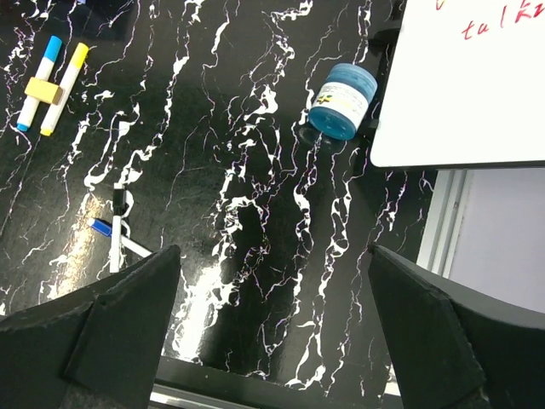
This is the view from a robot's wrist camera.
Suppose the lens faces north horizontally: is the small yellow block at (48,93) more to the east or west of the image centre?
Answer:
west
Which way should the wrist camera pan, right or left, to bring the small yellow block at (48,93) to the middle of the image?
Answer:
left
